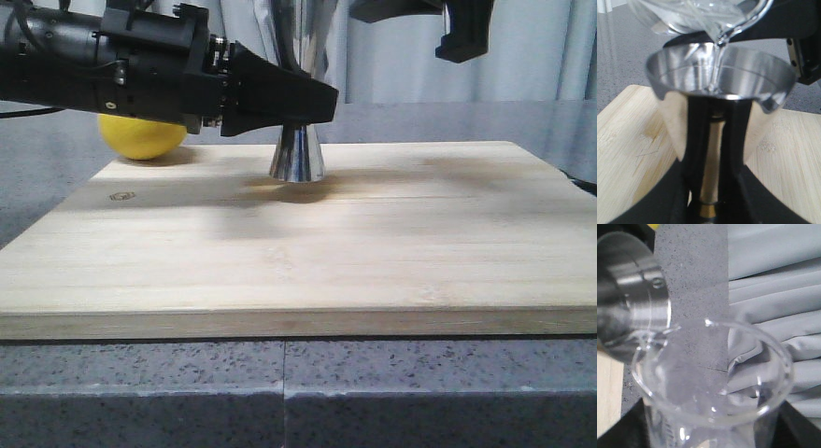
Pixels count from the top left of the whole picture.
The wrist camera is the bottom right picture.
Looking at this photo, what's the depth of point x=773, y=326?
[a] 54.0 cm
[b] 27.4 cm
a

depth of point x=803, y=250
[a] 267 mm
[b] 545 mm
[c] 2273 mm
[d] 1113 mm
b

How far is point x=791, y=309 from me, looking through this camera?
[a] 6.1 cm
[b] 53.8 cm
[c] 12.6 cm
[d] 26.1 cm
b

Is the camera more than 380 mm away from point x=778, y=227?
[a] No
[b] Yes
b

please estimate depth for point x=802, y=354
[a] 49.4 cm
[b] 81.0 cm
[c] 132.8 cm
a

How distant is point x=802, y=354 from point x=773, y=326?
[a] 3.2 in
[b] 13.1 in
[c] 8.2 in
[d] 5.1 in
a

